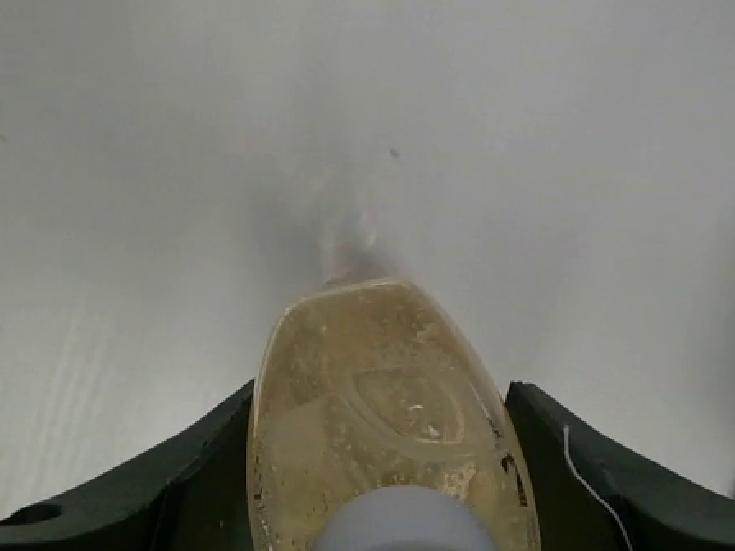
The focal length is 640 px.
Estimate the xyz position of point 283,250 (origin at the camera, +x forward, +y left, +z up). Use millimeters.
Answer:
(254, 33, 10)

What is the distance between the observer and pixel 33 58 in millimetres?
235

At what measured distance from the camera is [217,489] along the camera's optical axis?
98mm

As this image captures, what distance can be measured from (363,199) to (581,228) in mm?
100

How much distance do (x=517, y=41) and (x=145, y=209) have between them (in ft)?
0.552

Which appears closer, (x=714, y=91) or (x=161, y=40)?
(x=161, y=40)

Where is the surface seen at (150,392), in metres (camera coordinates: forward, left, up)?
(0.243, 0.082, -0.044)

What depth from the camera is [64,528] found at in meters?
0.066

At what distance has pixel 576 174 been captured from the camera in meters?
0.282

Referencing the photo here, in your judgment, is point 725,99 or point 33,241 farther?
point 725,99

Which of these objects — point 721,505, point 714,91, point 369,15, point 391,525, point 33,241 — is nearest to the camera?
point 721,505

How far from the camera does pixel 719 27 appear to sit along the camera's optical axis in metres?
0.300

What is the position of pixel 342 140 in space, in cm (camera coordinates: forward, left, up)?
(25.9, 1.0, 5.3)

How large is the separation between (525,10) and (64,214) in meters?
0.203

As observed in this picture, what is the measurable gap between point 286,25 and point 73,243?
0.376ft

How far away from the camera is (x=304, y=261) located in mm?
256

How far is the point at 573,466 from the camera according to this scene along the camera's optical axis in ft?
0.302

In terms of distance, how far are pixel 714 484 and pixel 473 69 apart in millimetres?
232

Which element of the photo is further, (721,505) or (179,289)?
(179,289)

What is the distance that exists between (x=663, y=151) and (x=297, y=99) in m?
0.169

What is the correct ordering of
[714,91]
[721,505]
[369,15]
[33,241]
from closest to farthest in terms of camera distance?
[721,505] → [33,241] → [369,15] → [714,91]

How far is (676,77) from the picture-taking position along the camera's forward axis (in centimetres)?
29.5

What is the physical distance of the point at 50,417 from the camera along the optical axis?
0.235 m
